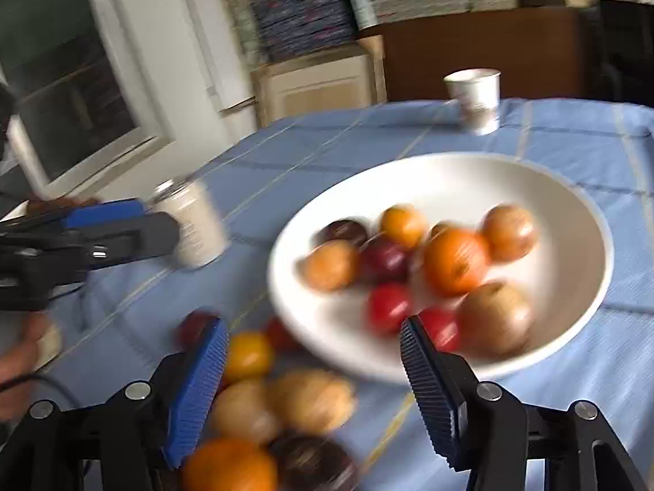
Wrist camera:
<question>Suppose both were swapped for identical balls at the same spots. Which ball would appear larger, the red fruit near (388, 301) or the paper cup?</question>
<answer>the red fruit</answer>
<question>Judging sizes from this photo as if everything were the same distance away, would you overestimate or underestimate the size of the red fruit near (388, 301) relative to the paper cup?</question>
<answer>overestimate</answer>
<question>Would a line sliding down from the top of the photo reach the red fruit near (388, 301) before the paper cup?</question>
<answer>no</answer>
